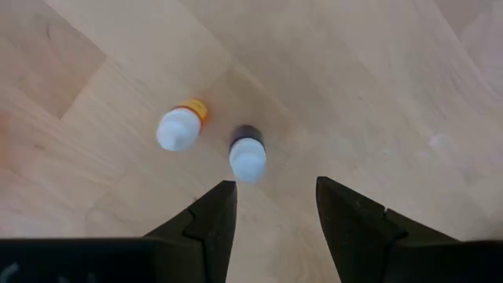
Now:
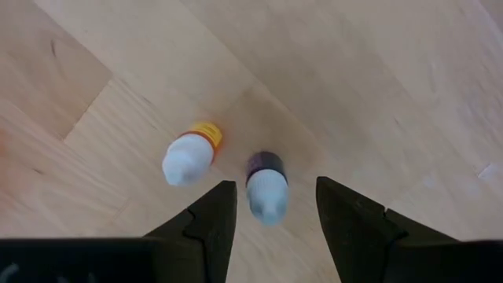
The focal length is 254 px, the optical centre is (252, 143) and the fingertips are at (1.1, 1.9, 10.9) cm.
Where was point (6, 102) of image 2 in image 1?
[5, 83]
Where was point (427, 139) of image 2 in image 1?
[385, 113]
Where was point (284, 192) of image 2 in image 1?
[262, 158]
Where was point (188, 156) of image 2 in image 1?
[179, 125]
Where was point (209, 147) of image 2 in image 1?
[197, 119]
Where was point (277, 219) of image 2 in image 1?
[255, 180]
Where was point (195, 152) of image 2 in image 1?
[185, 122]
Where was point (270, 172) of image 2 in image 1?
[250, 141]
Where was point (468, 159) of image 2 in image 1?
[419, 130]
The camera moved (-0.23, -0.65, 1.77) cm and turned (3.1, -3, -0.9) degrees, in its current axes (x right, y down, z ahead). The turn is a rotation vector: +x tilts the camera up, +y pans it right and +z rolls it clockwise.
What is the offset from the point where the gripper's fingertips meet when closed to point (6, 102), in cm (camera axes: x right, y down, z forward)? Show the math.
Same point in image 1: (5, 83)
Lens distortion: small
Without the rotation = (5, 83) rotated by (-3.1, 3, 0.9) degrees = (33, 96)
Disparity in x = 33 - 6 = 27 px
Pixels from centre = 33 - 252 = -219 px
Depth = (focal length * move right - pixels from centre * move ahead) / disparity = (254 * (-0.23) - (-219) * 1.77) / 27 = (-58.42 - (-387.63)) / 27 = 329.21 / 27 = 12.2 cm
Right of the camera: about -12.0 cm
Down from the camera: about -2.0 cm
From the fingertips = (right, down, depth) - fingertips = (-12.0, -2.0, 12.2) - (1.1, 1.9, 10.9) = (-13.1, -3.9, 1.3) cm
Would the fingertips close on that exact spot? no
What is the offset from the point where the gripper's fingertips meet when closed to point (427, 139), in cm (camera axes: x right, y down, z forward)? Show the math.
Same point in image 1: (385, 113)
Lens distortion: small
Without the rotation = (385, 113) rotated by (-3.1, 3, 0.9) degrees = (402, 128)
Disparity in x = 402 - 427 = -25 px
Pixels from centre = 402 - 252 = 150 px
Depth = (focal length * move right - pixels from centre * move ahead) / disparity = (254 * (-0.23) - 150 * 1.77) / (-25) = (-58.42 - 265.5) / (-25) = -323.92 / (-25) = 13.0 cm
Right of the camera = (x - centre x) * depth / focal length = (427 - 252) * 13.0 / 254 = 9.0 cm
Down from the camera = (y - centre y) * depth / focal length = (139 - 143) * 13.0 / 254 = -0.2 cm
From the fingertips = (right, down, depth) - fingertips = (9.0, -0.2, 13.0) - (1.1, 1.9, 10.9) = (7.9, -2.1, 2.1) cm
Would the fingertips close on that exact spot? no
